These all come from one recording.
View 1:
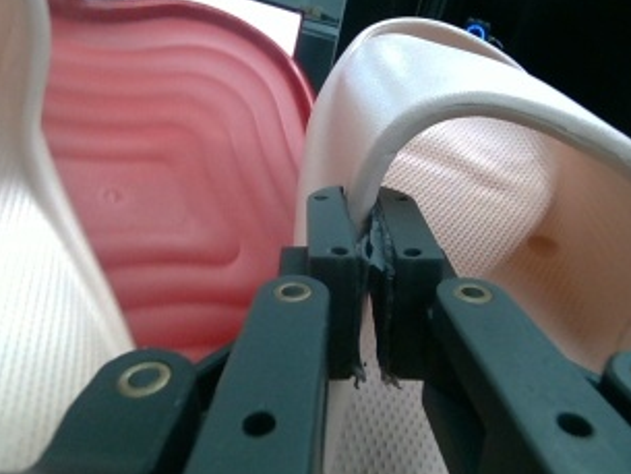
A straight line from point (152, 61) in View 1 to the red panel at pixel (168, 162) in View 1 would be 7.2 centimetres long.
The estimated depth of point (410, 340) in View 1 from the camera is 8.3 centimetres.
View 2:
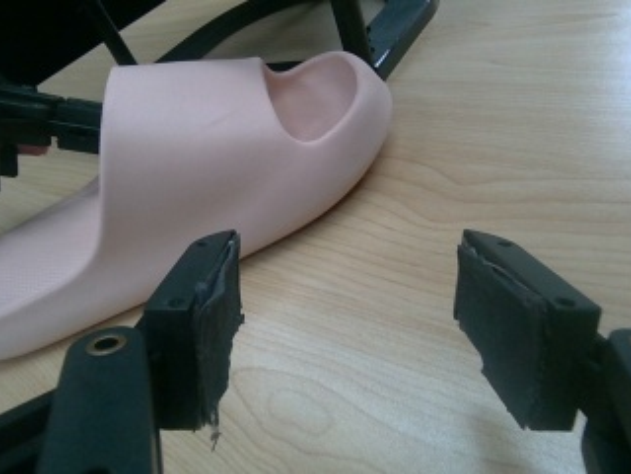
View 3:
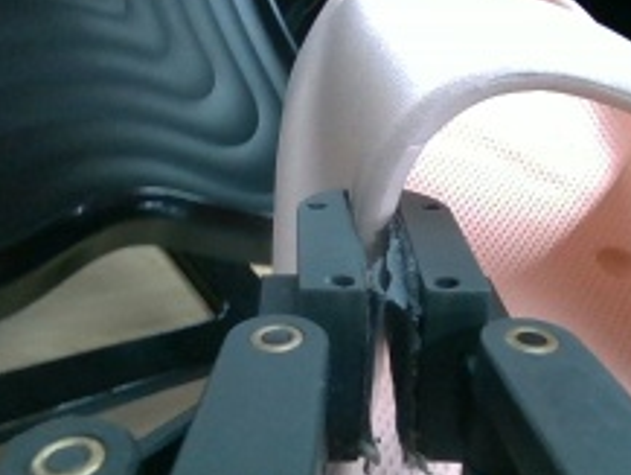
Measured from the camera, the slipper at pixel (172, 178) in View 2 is 17.7 centimetres away.
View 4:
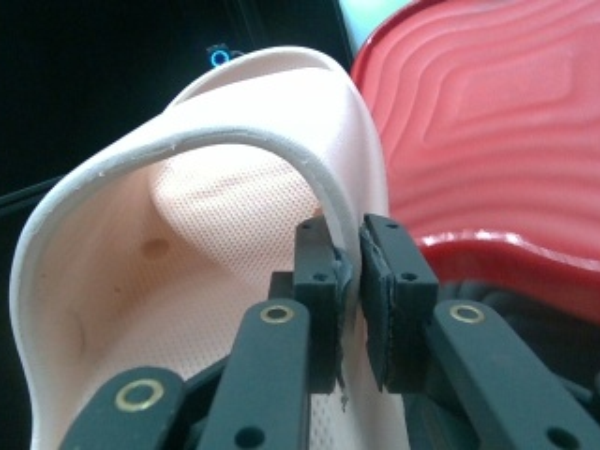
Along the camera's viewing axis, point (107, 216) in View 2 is 17.7 centimetres out.
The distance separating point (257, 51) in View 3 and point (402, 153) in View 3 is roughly 27.2 centimetres.
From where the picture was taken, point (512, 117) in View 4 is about 24.0 centimetres away.
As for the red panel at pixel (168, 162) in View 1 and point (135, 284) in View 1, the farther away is the red panel at pixel (168, 162) in View 1.
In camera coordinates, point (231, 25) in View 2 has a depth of 46.3 centimetres.
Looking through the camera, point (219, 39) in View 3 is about 34.2 centimetres away.
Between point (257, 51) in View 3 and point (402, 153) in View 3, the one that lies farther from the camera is point (257, 51) in View 3.
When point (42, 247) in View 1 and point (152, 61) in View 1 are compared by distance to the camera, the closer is point (42, 247) in View 1.
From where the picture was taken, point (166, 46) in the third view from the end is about 50.5 centimetres away.
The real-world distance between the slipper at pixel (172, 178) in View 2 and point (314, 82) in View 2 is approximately 9.6 centimetres.
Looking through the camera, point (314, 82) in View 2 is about 22.7 centimetres away.
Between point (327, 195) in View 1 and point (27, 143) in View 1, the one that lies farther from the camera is point (27, 143) in View 1.
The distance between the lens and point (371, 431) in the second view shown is 13.4 centimetres.
